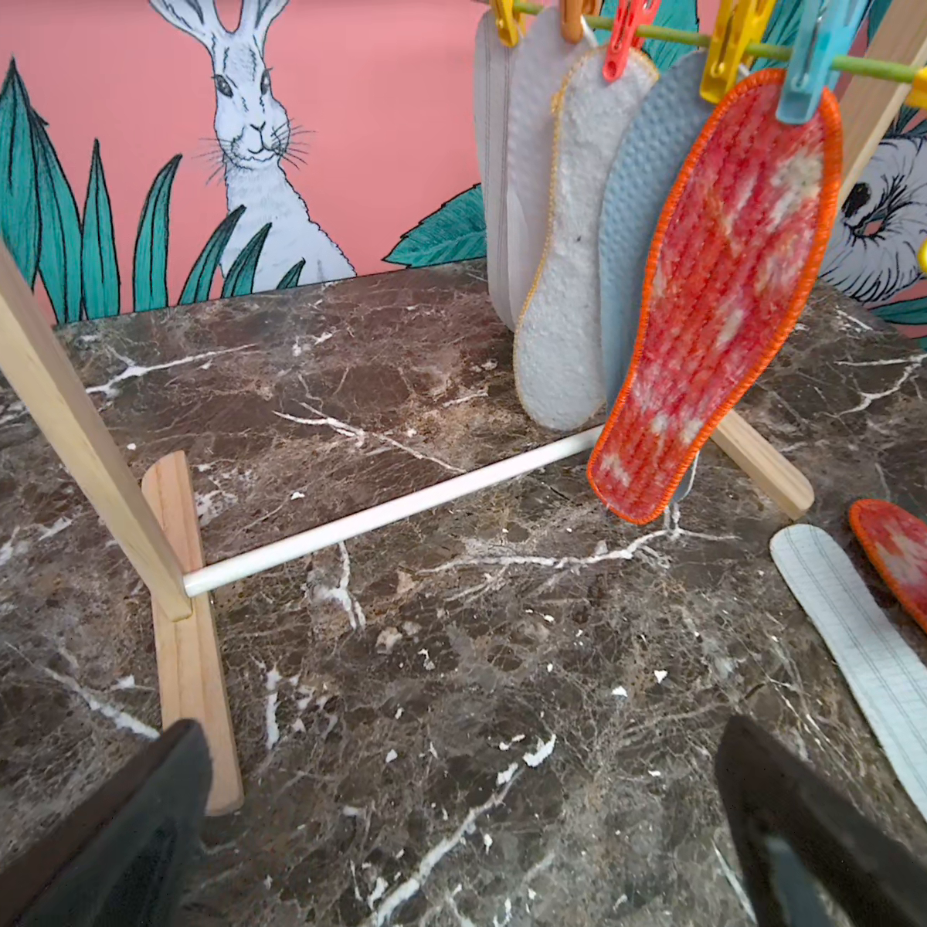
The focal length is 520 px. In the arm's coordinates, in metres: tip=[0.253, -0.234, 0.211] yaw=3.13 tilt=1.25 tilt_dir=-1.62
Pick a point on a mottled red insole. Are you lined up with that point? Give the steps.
Mottled red insole: at (751, 207)
Where the gripper would land if lowered straight down: (419, 894)
Error right in the picture ≈ 0.126 m
Error up in the picture ≈ 0.194 m
Picture right, in the arm's axes = (cos(yaw), sin(yaw)) = (cos(3.13), sin(3.13)) = (-1.000, 0.012)
Picture up, in the arm's axes = (-sin(yaw), cos(yaw)) = (-0.012, -1.000)
Move = error right · picture right + error up · picture up = 0.126 · (-1.000, 0.012) + 0.194 · (-0.012, -1.000) = (-0.128, -0.192) m
Target = tip + move = (0.253, -0.234) + (-0.128, -0.192) = (0.125, -0.426) m
Length of the move = √((-0.128)² + (-0.192)²) = 0.231 m
Lined up (within 0.02 m)? 0.231 ≥ 0.02, so no
